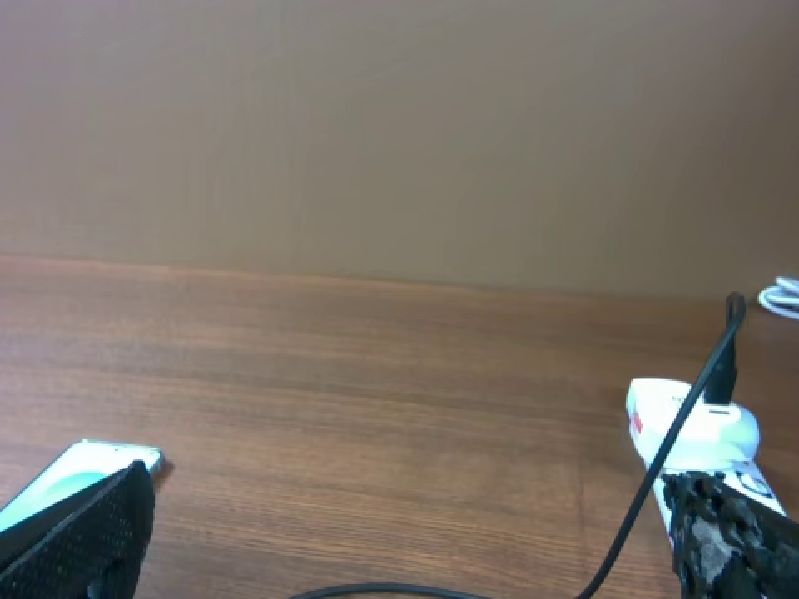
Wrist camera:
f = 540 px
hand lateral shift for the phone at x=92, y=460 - 8.3 inches left.
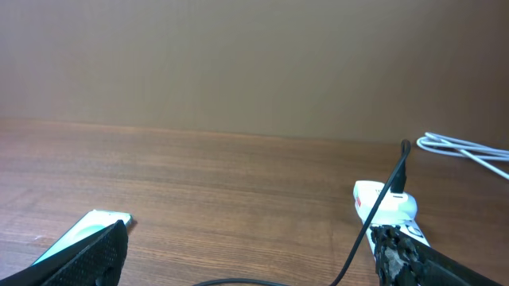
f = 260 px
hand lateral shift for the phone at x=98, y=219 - 8.3 inches left.
